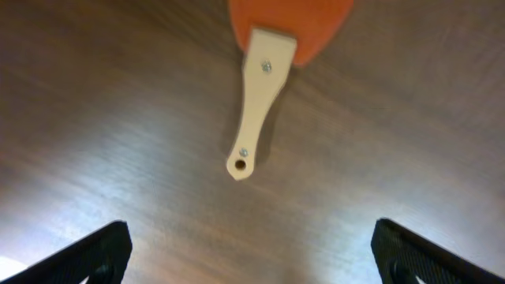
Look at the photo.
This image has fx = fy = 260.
- From the wrist camera's view, toward which side should the orange scraper at (285,28) be moved to get in line with the gripper?
- left
- Is the wooden handle at (272,46) located left or right of the gripper in the camera view?
- right
- As seen in this image, should the gripper go down or up to line up with the wooden handle at (272,46)?
- up
